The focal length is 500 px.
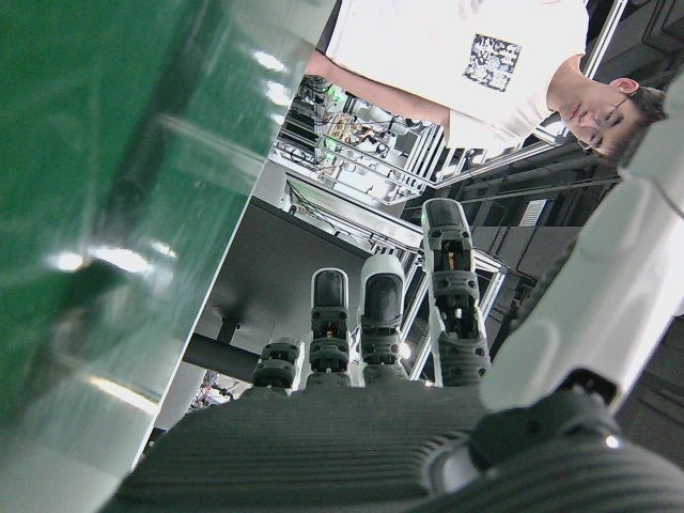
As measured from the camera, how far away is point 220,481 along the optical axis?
70 mm

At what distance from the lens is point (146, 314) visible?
0.523 ft

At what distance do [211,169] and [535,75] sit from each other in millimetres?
1338

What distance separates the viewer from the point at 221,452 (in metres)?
0.075

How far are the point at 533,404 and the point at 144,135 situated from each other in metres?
0.083

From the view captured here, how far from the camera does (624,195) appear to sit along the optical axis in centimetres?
7.5

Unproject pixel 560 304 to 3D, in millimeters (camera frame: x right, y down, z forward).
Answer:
(32, 6, 73)

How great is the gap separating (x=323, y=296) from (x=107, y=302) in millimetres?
123

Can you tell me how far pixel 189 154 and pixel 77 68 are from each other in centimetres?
6.4

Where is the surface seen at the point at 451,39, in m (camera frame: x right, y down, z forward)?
(0.275, -0.563, 1.260)

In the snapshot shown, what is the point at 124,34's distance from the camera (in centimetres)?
7.3

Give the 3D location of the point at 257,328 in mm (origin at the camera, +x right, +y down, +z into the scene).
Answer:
(-121, 96, 694)

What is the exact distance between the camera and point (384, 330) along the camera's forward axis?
8.81 inches

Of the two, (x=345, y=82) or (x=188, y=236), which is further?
(x=345, y=82)

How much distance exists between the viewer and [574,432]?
0.064m

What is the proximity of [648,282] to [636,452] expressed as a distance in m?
0.023

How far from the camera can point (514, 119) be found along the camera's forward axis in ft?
4.463

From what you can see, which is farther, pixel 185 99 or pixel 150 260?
pixel 150 260

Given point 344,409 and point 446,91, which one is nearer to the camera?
point 344,409

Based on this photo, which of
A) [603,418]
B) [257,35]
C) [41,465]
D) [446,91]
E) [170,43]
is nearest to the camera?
[603,418]

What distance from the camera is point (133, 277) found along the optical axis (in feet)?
0.416

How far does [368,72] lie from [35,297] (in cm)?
134.9

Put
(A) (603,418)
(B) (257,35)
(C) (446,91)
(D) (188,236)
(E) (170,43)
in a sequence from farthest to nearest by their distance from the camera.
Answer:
(C) (446,91) > (D) (188,236) > (B) (257,35) > (E) (170,43) > (A) (603,418)
